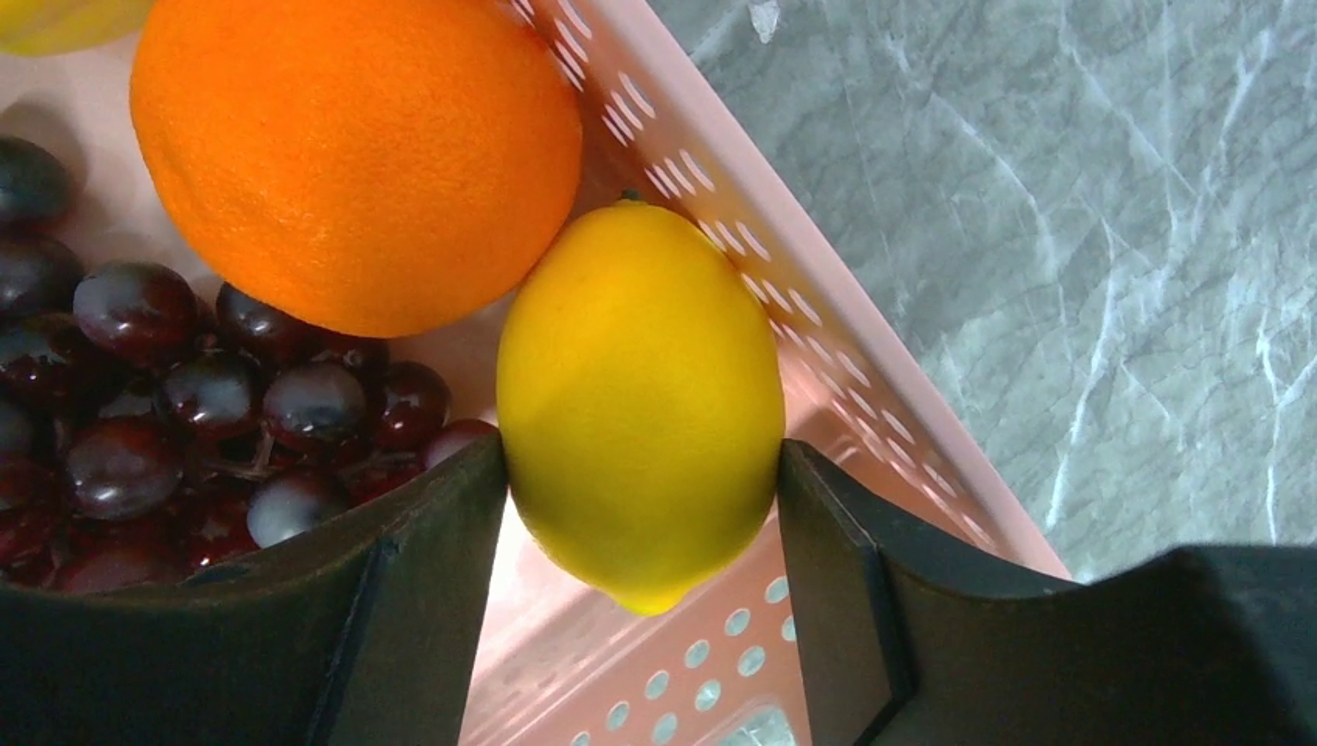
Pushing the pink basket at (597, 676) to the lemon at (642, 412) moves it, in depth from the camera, closer
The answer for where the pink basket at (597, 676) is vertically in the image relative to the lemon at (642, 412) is down.
